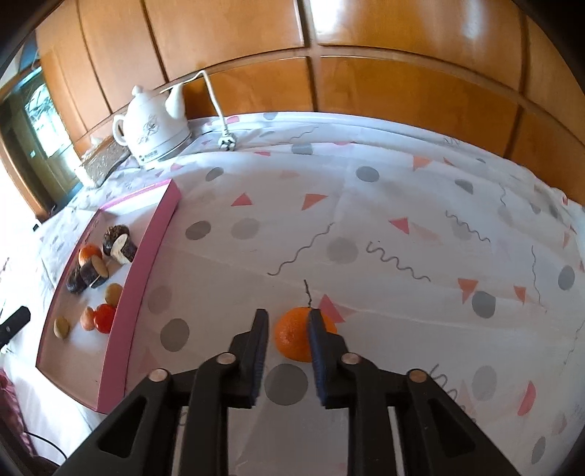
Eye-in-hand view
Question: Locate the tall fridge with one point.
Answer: I can't spot any tall fridge.

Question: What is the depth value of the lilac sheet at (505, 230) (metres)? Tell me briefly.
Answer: The camera can't see the lilac sheet from here.

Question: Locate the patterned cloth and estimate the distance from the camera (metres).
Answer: (402, 234), 0.203 meters

